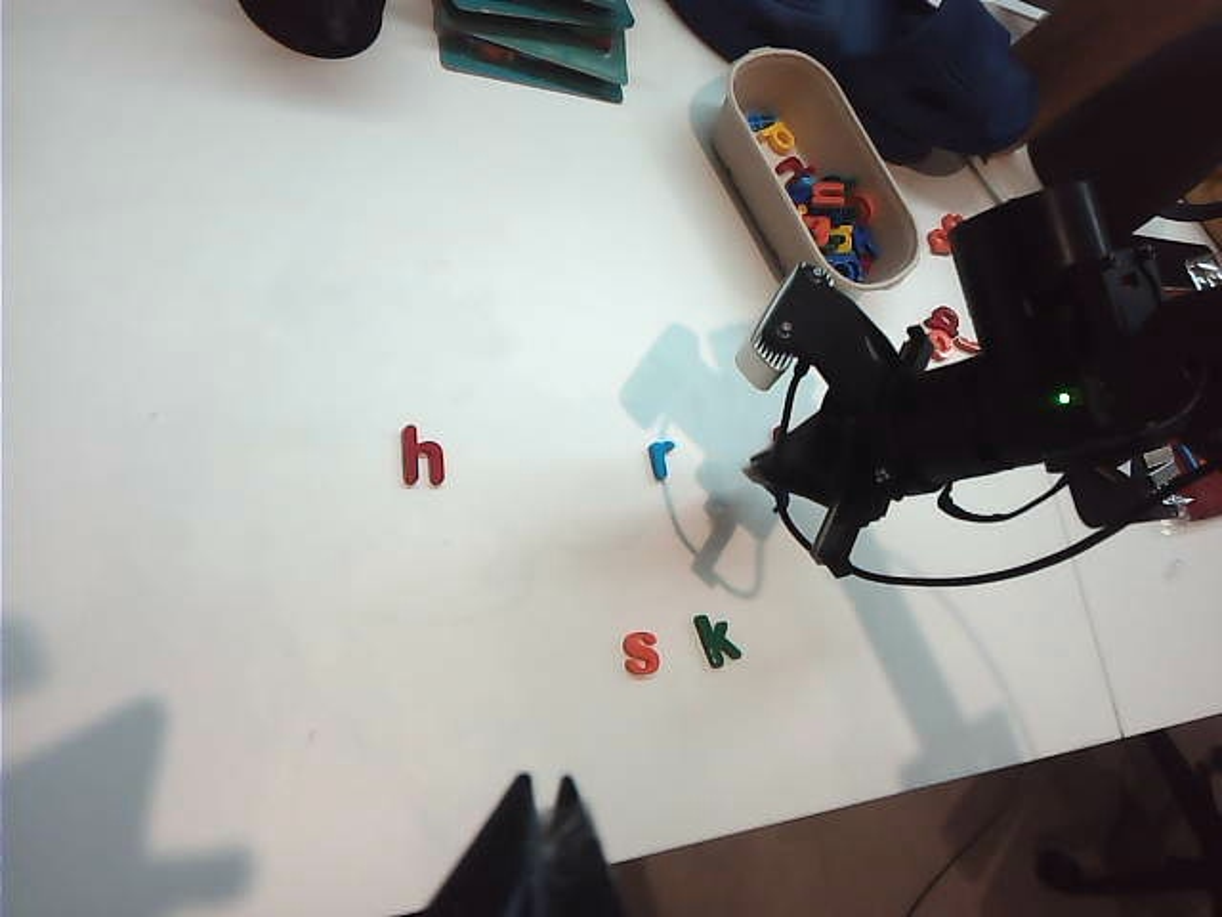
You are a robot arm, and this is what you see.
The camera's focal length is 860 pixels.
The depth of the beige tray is 64.7 cm.
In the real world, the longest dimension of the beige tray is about 18.7 cm.
